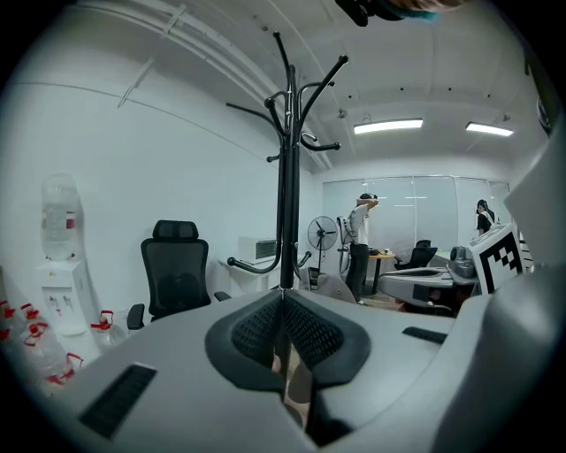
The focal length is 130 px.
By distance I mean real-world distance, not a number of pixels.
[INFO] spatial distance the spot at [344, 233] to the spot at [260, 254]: 1.43 m
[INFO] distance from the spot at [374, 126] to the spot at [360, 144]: 1.44 m
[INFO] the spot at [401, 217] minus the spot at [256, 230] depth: 0.65 m
